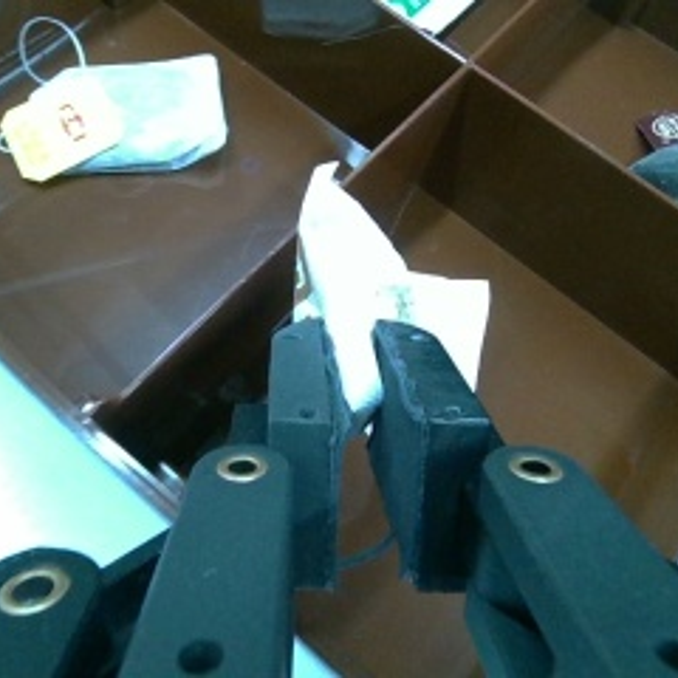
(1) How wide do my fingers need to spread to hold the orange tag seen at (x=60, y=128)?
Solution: about 3 centimetres
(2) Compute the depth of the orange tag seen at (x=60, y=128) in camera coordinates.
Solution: about 18 centimetres
